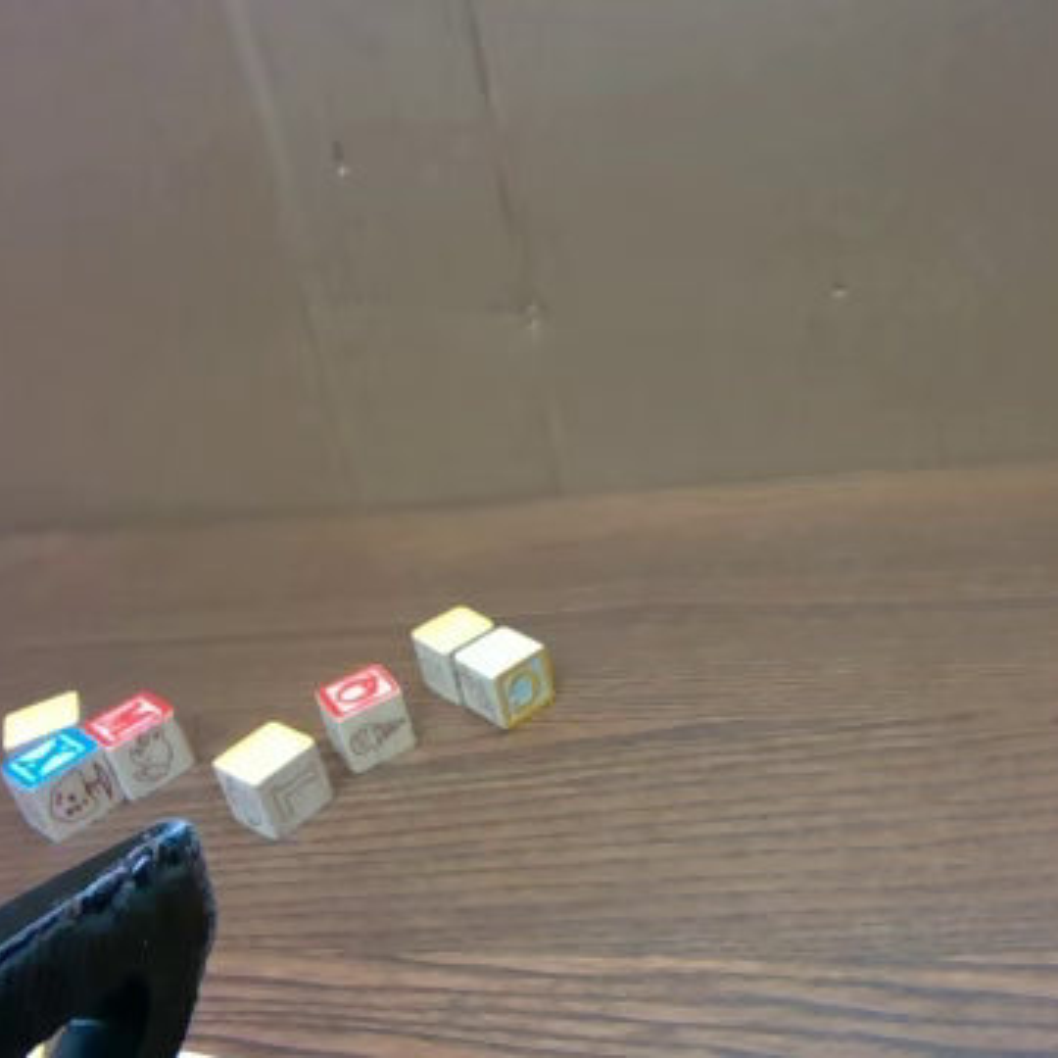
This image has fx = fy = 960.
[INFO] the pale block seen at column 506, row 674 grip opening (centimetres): 4.3
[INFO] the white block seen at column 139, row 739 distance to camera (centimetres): 41.0
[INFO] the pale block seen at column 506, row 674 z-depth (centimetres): 41.6
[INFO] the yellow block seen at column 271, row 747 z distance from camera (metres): 0.384
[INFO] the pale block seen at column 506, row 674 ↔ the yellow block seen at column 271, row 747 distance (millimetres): 99
